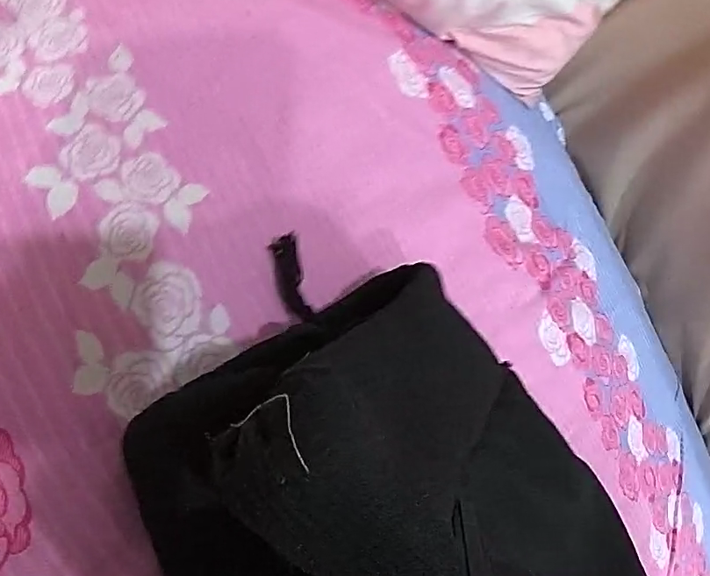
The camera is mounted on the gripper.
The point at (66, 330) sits 157 millimetres from the camera.
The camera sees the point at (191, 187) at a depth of 215 millimetres.
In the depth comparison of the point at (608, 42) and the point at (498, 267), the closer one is the point at (498, 267).
